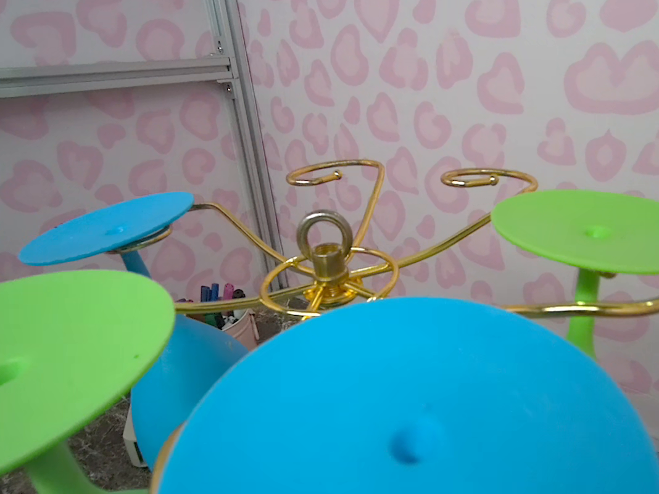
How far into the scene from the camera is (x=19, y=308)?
133 mm

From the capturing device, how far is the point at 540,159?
44.1 cm

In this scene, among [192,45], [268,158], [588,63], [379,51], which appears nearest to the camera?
[588,63]

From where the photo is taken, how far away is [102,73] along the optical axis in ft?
2.087

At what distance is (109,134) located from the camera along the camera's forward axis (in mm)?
682

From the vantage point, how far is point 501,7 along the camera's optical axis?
42.9 cm

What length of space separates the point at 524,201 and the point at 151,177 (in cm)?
67.6

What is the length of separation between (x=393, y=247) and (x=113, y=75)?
44.4 cm

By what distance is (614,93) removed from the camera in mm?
368

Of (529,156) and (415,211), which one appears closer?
(529,156)

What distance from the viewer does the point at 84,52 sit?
644mm

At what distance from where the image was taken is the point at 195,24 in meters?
0.725

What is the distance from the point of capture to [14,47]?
0.600m

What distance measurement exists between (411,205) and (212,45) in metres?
0.423

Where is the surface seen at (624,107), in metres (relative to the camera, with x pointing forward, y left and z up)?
(0.364, -0.293, 0.131)

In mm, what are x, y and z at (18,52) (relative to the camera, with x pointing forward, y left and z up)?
(602, 364, 220)

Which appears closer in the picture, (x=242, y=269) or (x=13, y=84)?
(x=13, y=84)

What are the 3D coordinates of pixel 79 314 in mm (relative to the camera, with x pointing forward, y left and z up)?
(126, 64, -17)

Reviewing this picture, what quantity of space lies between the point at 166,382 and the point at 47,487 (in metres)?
0.111

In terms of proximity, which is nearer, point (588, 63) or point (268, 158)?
point (588, 63)

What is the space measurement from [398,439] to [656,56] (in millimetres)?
441

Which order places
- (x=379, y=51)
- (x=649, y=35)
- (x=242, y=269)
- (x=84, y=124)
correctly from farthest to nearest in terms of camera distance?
(x=242, y=269) → (x=84, y=124) → (x=379, y=51) → (x=649, y=35)

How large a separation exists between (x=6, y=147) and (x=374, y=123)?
46.1 centimetres
